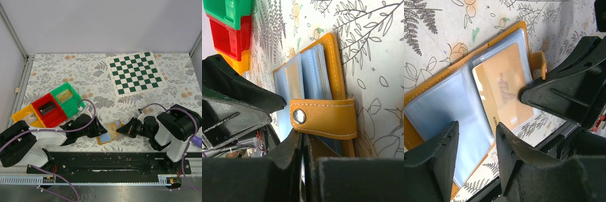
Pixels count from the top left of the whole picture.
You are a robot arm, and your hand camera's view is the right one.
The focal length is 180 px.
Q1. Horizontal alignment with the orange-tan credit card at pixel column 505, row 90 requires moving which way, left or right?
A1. right

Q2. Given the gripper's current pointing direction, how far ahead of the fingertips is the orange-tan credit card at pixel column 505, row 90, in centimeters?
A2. 4.2

